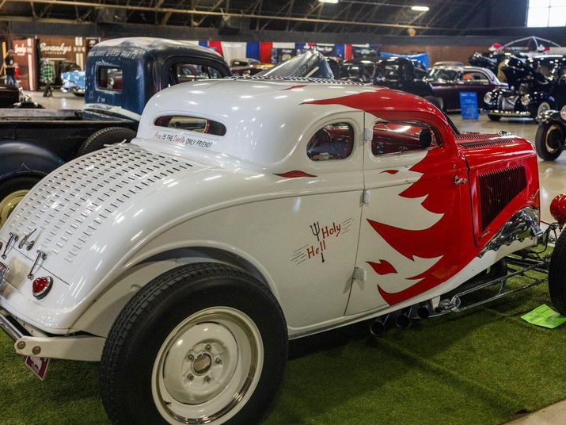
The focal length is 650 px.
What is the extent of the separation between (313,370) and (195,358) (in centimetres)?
107

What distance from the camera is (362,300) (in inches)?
138

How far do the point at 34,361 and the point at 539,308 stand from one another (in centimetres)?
333

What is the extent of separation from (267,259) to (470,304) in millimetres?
1914

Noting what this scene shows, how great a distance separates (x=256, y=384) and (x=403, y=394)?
2.96 feet

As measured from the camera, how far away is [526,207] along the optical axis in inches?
179

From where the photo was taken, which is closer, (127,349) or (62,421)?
(127,349)

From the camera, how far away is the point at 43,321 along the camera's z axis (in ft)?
8.94

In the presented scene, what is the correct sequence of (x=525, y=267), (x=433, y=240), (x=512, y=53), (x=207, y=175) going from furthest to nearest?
(x=512, y=53), (x=525, y=267), (x=433, y=240), (x=207, y=175)

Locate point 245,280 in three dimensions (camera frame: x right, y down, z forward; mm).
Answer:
(-159, 283, 2729)

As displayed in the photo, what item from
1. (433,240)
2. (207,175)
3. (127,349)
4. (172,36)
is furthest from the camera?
(172,36)

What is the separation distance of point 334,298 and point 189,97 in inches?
55.5

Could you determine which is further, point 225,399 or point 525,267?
point 525,267

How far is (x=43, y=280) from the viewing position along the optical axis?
2827 mm

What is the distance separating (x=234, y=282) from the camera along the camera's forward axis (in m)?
2.68

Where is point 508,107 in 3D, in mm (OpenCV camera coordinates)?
(6204, -2883, 17778)

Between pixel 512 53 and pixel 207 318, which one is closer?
pixel 207 318

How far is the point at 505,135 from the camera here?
15.6 ft

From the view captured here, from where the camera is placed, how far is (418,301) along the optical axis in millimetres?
3816

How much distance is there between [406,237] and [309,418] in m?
1.12

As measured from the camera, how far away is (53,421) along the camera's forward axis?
3.08 m

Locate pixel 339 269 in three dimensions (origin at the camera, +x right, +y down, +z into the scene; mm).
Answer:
(288, 294, 3325)

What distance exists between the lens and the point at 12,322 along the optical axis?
298cm
